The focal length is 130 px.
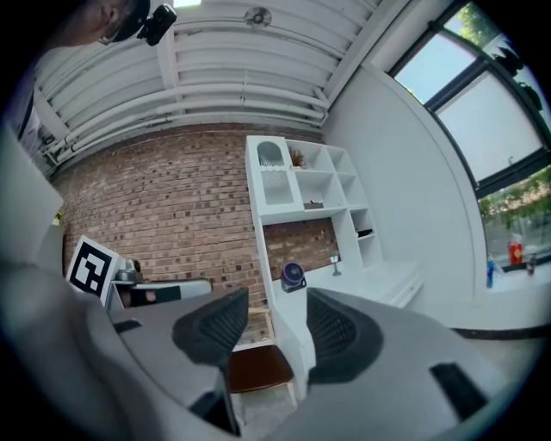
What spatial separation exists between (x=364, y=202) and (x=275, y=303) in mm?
1106

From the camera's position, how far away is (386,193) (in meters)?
0.947

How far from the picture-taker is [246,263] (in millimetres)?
943

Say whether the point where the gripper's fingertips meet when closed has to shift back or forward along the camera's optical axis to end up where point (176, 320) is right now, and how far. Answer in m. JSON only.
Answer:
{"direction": "back", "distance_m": 0.060}

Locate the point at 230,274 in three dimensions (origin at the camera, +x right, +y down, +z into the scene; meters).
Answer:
(-0.333, 0.388, 0.890)

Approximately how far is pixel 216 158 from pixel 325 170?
102.8 cm

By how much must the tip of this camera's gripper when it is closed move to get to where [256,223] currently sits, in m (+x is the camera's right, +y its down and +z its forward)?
(-0.123, -0.040, 0.754)

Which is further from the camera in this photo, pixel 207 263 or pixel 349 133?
pixel 349 133

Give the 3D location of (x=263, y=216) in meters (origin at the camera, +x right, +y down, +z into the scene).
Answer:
(-0.075, -0.030, 0.773)

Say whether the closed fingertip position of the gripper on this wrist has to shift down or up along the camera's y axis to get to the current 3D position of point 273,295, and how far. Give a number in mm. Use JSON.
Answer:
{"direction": "down", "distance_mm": 346}

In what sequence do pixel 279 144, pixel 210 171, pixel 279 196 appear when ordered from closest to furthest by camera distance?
pixel 279 196
pixel 279 144
pixel 210 171

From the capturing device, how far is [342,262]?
1.043m

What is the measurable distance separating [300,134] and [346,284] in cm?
175.0

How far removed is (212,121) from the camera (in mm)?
1208

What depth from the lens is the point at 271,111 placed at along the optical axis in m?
1.267

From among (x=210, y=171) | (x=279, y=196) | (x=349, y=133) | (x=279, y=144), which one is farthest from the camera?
(x=349, y=133)

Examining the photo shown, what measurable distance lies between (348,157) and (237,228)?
127.3cm

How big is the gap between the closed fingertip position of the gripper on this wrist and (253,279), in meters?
0.916

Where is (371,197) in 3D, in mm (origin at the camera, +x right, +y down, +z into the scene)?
(946, -237, 1104)

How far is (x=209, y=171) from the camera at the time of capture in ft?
3.443

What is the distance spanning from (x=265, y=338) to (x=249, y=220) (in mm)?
955

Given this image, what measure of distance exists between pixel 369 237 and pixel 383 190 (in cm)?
44.9

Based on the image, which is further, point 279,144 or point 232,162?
point 232,162

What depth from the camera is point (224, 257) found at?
0.911 metres

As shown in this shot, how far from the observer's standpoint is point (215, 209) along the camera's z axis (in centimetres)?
98.2

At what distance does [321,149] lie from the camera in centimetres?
110.8

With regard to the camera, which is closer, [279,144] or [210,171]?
[279,144]
